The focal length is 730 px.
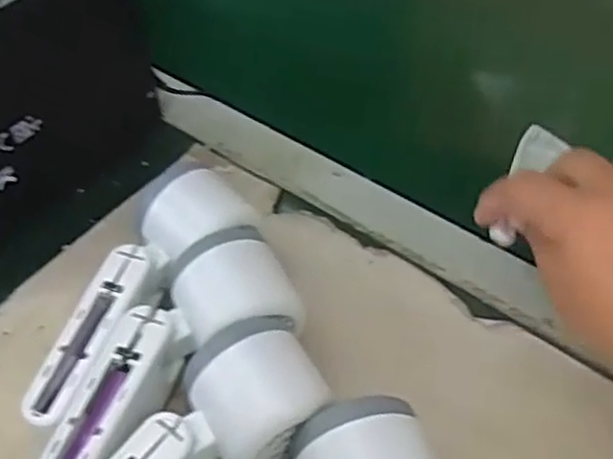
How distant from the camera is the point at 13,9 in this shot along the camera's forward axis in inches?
14.49

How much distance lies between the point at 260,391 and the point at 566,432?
0.150 meters

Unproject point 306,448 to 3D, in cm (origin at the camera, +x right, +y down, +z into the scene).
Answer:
(0.0, 9.2, 31.4)

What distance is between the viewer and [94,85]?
17.06 inches

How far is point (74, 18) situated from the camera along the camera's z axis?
15.74 inches

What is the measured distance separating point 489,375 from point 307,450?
114 millimetres

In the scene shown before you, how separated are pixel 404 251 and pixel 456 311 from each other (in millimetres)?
49

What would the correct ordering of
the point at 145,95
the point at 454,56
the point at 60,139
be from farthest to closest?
the point at 454,56 → the point at 145,95 → the point at 60,139

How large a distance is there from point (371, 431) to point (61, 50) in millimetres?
266

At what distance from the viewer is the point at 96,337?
1.161 ft

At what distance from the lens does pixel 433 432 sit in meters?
0.376

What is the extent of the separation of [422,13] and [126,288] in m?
0.544

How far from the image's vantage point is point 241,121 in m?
0.501

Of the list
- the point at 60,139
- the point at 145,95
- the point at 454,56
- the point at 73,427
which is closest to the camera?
the point at 73,427

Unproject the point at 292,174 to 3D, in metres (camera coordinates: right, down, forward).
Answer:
(-0.009, -0.036, 0.469)

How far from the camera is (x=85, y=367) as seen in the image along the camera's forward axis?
343 millimetres

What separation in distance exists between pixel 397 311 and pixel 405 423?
98 millimetres

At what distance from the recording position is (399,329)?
1.334ft

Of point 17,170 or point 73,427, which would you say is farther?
point 17,170

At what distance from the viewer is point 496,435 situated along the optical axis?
1.200ft

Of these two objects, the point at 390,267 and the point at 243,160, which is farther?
the point at 243,160

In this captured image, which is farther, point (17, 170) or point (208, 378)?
point (17, 170)

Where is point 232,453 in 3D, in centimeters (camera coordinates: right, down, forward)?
(-3.3, 9.9, 32.5)
